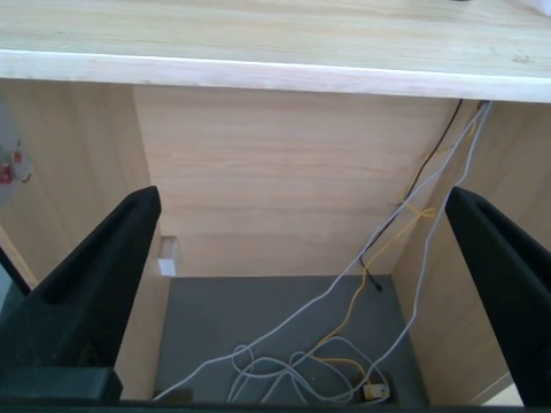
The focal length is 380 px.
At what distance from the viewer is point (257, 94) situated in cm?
74.2

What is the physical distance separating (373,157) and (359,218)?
20.7 cm

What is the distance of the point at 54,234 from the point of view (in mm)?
489

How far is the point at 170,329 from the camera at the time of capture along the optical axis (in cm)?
104.2

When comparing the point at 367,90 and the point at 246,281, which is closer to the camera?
the point at 367,90

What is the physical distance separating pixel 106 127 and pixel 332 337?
80.8 cm

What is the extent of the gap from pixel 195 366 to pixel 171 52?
91.6cm

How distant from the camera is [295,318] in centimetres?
109.1

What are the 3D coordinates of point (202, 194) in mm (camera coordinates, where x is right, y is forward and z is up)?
(-175, 909, 26)

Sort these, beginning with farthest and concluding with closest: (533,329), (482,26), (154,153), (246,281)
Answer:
(246,281), (154,153), (482,26), (533,329)

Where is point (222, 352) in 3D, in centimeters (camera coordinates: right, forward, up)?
(-14.6, 101.6, -39.8)

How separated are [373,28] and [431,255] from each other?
0.82 metres

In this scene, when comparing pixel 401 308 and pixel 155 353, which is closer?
pixel 155 353

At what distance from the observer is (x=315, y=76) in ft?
0.86

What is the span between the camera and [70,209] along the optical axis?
50.1 cm

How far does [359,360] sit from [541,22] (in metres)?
0.92

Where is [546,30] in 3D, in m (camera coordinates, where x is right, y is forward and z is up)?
(0.222, 0.311, 0.145)

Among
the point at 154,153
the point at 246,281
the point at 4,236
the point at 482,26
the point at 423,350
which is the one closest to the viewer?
the point at 482,26

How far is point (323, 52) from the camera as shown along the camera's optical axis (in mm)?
264

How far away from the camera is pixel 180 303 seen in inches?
42.96

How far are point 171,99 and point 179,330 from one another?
25.15 inches

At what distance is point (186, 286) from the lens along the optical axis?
1.12m

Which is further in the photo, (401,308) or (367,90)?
(401,308)
